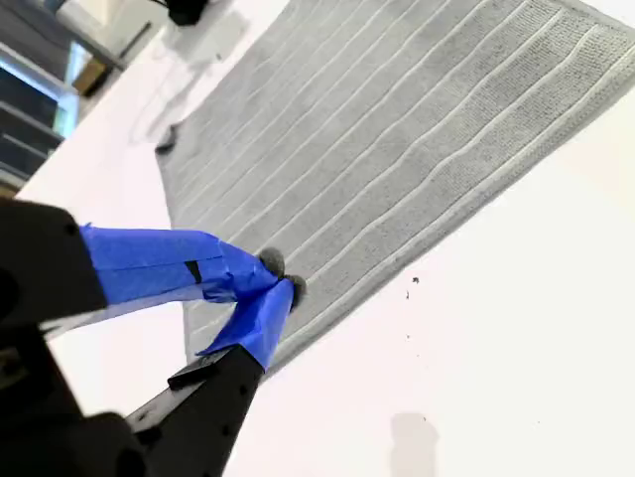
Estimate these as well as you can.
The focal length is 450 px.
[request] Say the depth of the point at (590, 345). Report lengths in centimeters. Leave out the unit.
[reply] 16
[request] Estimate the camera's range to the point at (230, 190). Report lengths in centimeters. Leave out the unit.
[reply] 33
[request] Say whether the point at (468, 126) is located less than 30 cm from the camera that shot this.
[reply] Yes.
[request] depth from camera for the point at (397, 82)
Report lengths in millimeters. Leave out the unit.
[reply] 267
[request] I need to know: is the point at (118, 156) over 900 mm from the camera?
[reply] No.
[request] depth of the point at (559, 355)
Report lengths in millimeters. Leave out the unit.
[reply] 168
